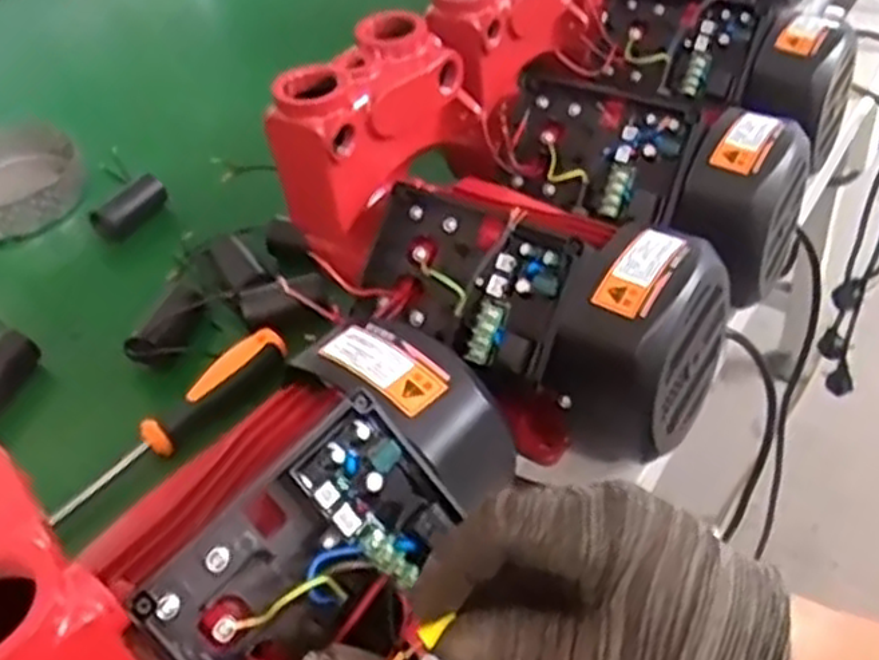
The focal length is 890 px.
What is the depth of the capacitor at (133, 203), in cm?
72.7
